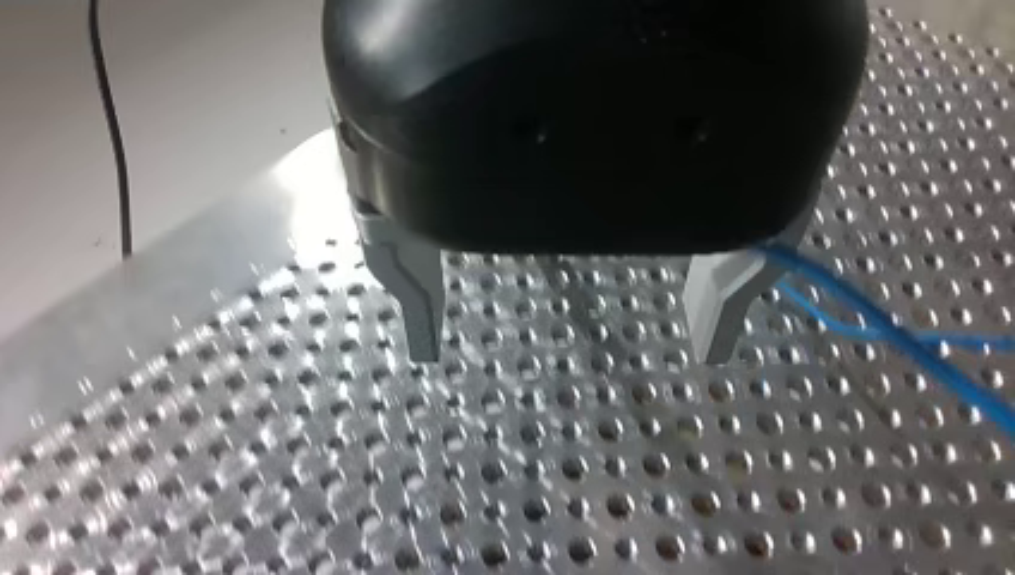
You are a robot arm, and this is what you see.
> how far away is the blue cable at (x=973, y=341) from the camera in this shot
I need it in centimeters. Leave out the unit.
27.8
